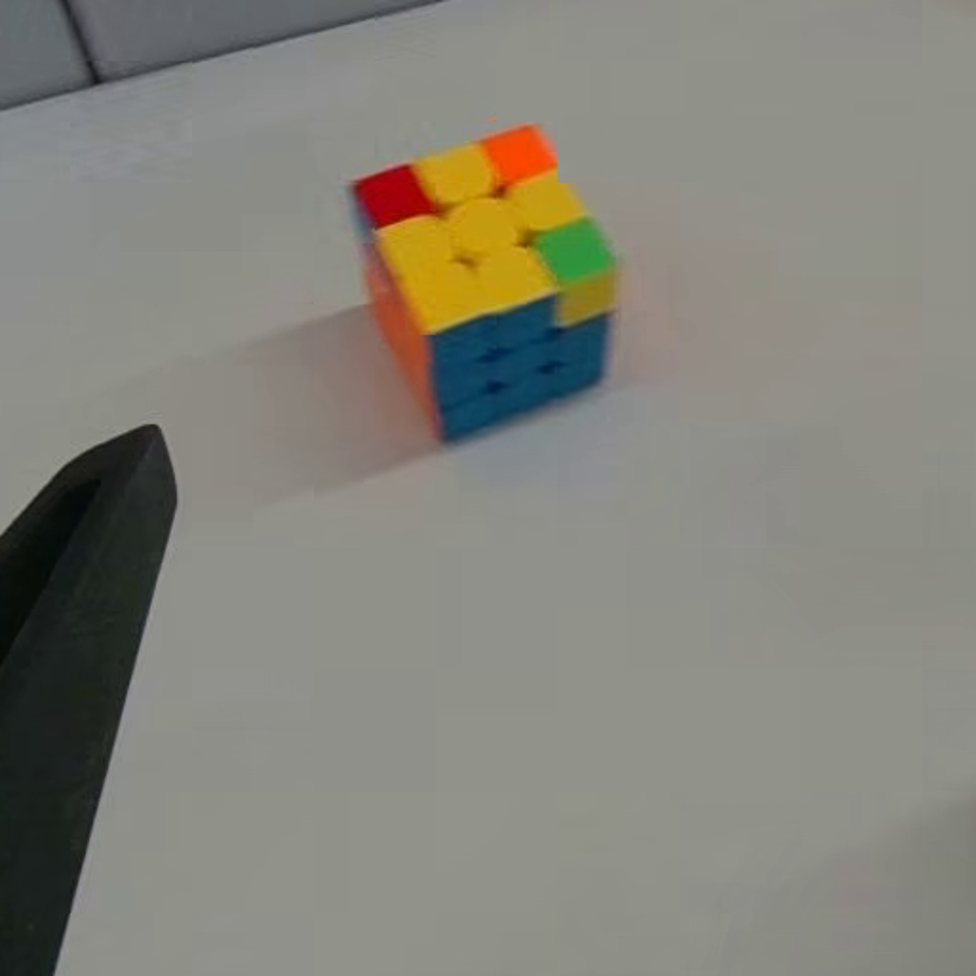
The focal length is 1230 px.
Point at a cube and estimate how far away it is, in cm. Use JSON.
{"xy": [486, 248], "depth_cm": 32.2}
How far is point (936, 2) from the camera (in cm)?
45.4
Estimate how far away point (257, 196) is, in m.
0.40
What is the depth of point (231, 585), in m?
0.34
